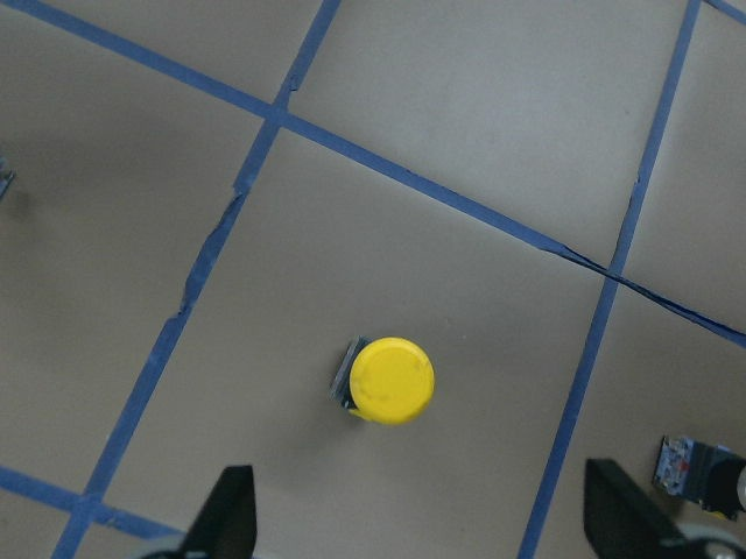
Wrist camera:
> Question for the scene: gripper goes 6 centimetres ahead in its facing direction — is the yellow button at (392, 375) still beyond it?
yes
